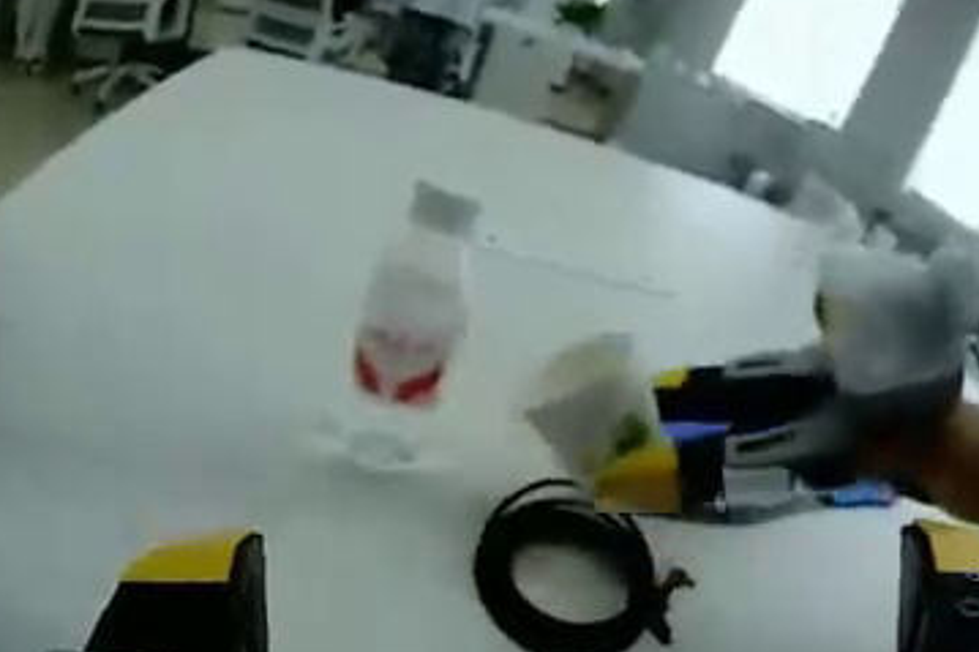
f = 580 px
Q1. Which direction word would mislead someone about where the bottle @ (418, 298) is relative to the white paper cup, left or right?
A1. right

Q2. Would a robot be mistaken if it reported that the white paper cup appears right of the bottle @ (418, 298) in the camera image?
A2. no

